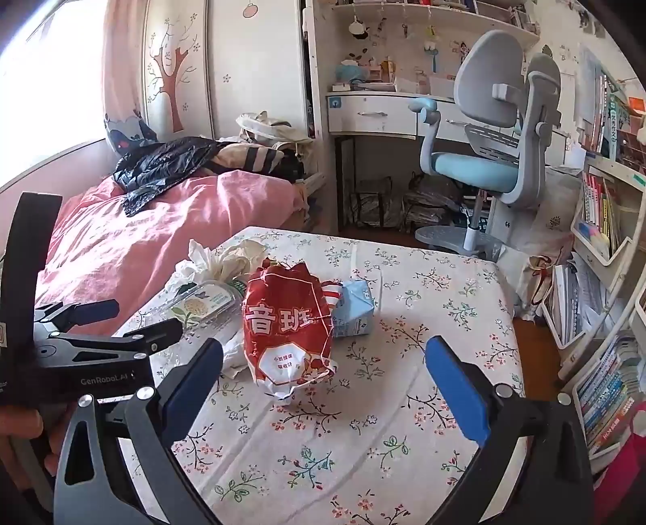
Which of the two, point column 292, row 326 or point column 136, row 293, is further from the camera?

Point column 136, row 293

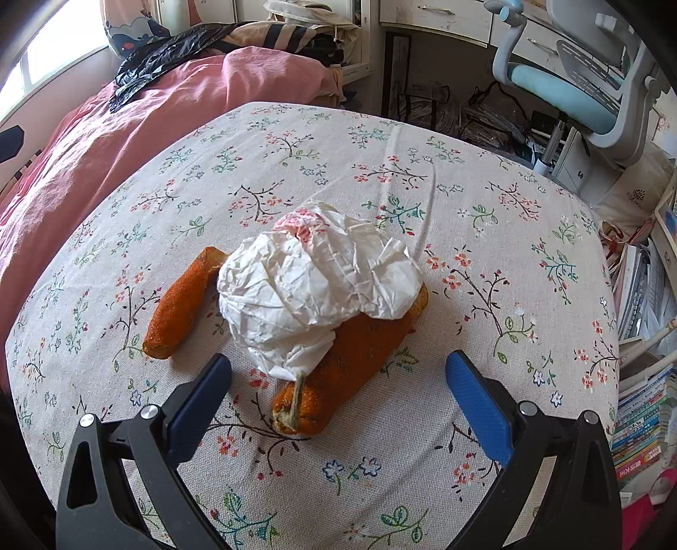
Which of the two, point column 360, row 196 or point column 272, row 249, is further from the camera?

Point column 360, row 196

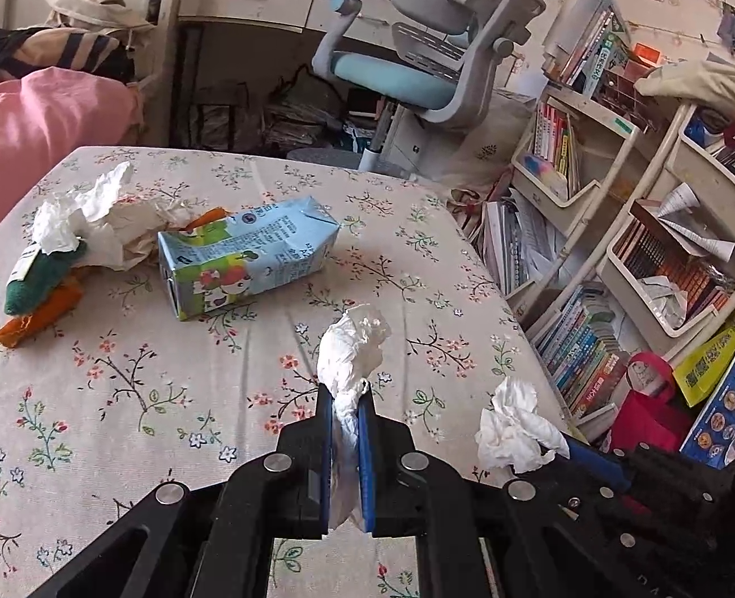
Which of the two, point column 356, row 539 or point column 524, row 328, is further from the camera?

Point column 524, row 328

